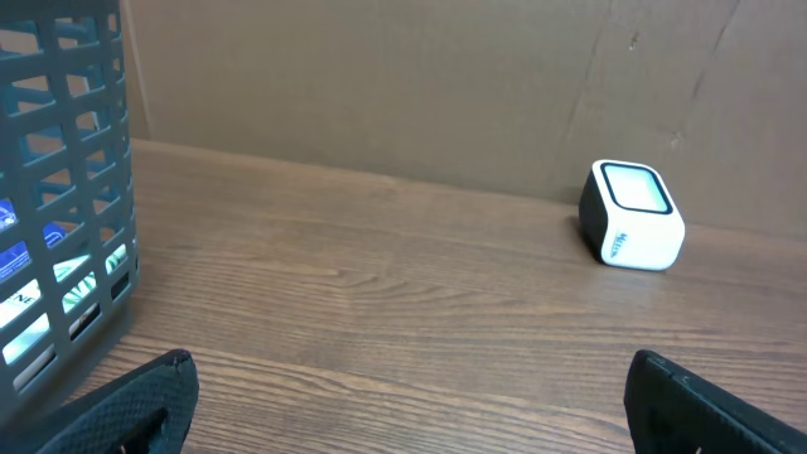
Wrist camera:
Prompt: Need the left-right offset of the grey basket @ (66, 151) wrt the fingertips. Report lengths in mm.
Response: That's 169 mm left.

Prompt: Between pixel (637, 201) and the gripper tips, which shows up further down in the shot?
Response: In the shot, the gripper tips appear further down.

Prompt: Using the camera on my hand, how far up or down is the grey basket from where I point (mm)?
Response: Looks like 17 mm up.

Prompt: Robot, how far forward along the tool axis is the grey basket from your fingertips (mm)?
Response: Roughly 127 mm ahead of the tips.

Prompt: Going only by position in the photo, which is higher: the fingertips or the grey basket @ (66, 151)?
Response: The grey basket @ (66, 151) is higher in the photo.

